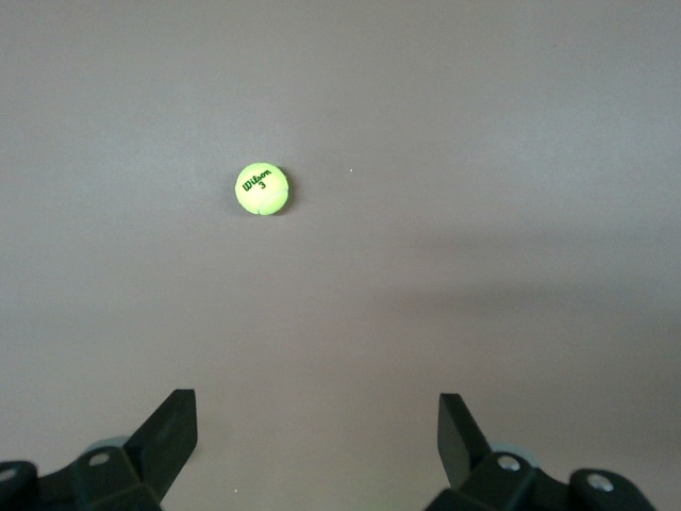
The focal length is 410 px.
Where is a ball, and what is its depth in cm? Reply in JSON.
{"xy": [261, 188], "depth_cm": 51.8}
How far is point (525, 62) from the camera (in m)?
0.555
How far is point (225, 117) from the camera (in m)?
0.562
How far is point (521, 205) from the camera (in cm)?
58.5
